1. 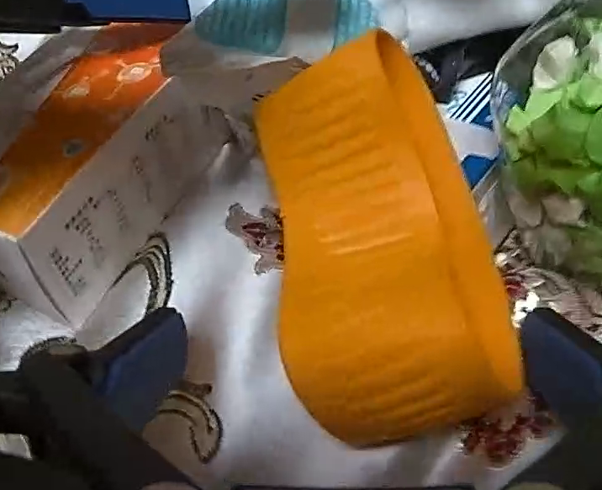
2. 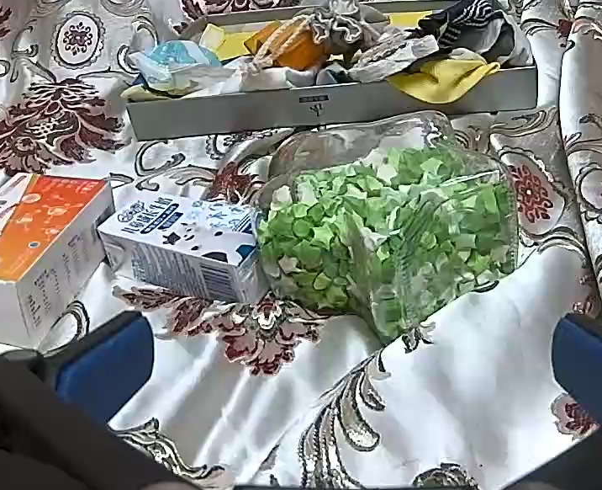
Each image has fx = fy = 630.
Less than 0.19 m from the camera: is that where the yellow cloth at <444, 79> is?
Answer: no
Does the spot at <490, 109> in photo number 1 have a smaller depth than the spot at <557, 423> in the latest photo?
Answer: yes
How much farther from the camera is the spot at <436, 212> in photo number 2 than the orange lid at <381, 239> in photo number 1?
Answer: 0.162 m
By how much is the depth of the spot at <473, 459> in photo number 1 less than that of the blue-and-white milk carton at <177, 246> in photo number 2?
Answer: 0.221 m
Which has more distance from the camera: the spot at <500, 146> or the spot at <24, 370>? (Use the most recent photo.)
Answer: the spot at <500, 146>
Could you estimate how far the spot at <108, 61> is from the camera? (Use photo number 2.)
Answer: 0.667 m
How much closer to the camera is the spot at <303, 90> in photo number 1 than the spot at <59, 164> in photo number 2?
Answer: 0.337 m
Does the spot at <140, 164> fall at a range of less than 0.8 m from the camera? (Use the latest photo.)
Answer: yes
